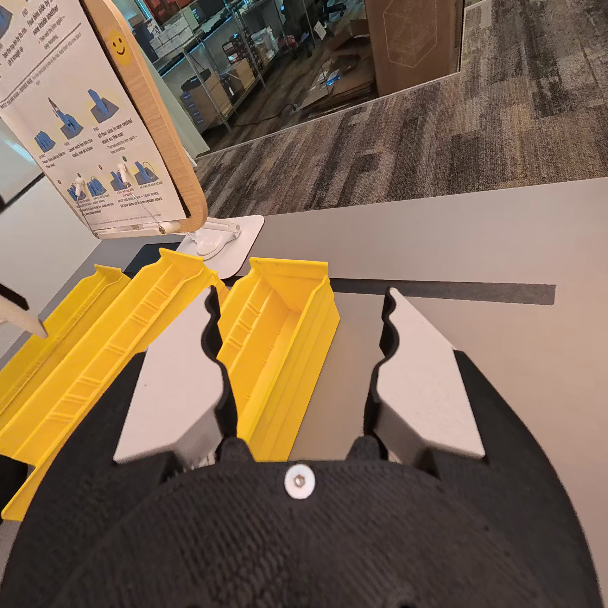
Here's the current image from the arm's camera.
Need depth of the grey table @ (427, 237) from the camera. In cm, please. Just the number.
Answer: 34.9
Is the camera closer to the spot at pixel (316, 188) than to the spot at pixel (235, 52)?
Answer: Yes
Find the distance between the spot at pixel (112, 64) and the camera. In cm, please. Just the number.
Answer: 25.6
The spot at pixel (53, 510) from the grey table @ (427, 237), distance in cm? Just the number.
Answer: 39.4
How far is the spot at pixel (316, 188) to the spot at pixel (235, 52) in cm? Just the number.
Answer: 319.9
